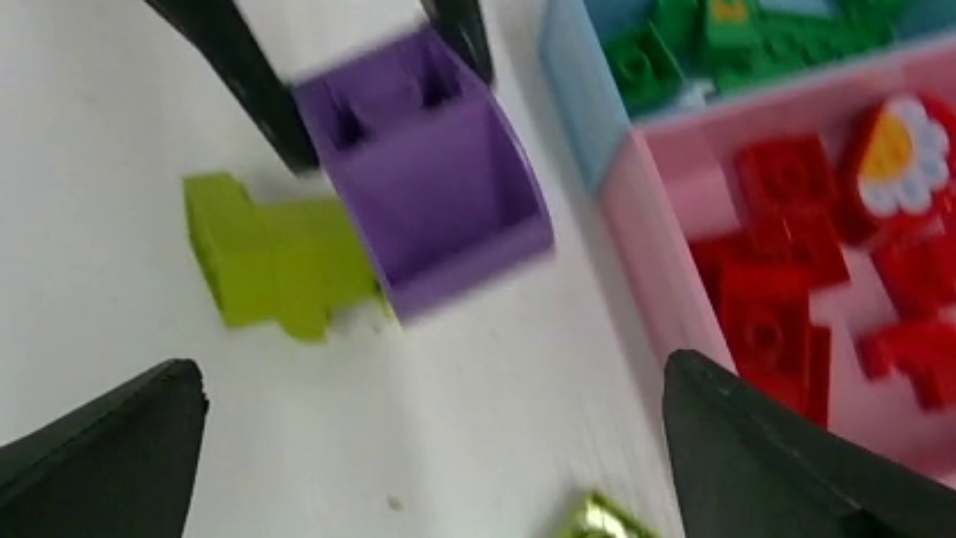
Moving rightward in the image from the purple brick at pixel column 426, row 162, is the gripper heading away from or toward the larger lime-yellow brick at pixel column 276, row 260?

away from

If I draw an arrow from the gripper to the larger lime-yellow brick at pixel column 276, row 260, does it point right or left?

left

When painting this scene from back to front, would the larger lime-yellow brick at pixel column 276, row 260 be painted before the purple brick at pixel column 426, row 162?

yes

